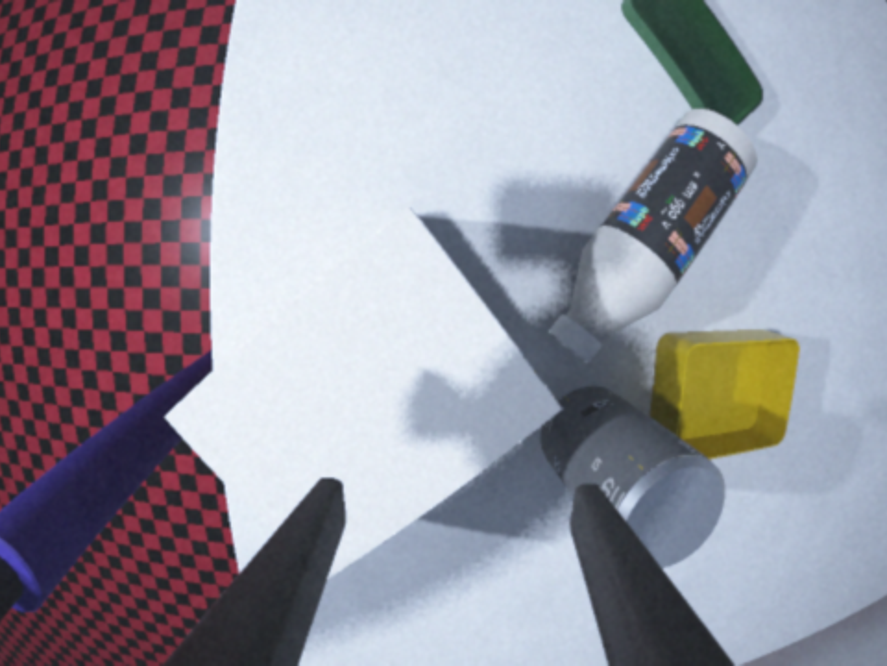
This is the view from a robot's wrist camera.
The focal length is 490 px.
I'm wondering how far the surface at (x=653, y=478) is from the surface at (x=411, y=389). 11.6 centimeters
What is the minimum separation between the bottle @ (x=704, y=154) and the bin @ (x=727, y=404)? 3.6 centimeters
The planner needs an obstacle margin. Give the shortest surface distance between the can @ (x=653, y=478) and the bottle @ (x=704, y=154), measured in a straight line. 2.5 centimeters
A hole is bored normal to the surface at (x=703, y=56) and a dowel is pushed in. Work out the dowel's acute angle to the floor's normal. 0 degrees
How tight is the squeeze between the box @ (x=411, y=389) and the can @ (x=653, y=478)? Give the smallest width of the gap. 3.6 centimeters
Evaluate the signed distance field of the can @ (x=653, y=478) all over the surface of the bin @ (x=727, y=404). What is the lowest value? 1.9 centimeters
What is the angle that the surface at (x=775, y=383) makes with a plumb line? 0 degrees
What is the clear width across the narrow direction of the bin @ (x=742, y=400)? 8.1 centimeters
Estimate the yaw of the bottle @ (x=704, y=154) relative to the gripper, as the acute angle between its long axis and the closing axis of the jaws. 52 degrees
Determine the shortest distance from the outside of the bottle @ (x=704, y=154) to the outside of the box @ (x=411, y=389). 2.4 centimeters
